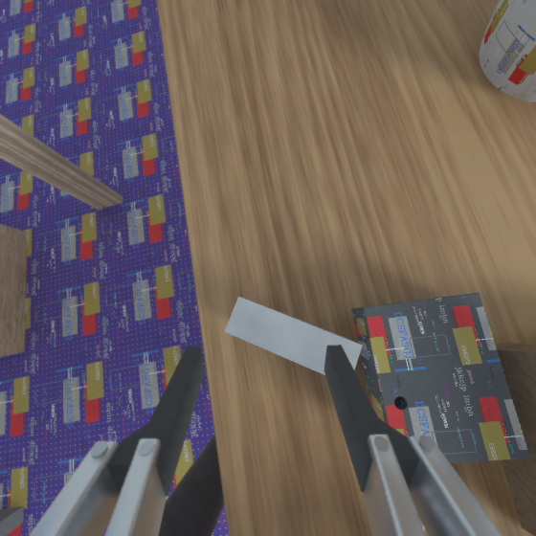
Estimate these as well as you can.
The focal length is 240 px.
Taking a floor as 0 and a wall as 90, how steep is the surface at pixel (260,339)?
0°
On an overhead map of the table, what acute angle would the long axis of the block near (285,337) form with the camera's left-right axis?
21°
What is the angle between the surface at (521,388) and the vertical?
22°
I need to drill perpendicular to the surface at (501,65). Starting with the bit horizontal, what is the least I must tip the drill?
13°
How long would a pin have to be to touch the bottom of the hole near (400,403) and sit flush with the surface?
1.1 cm
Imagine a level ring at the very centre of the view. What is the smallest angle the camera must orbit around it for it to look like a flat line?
77°
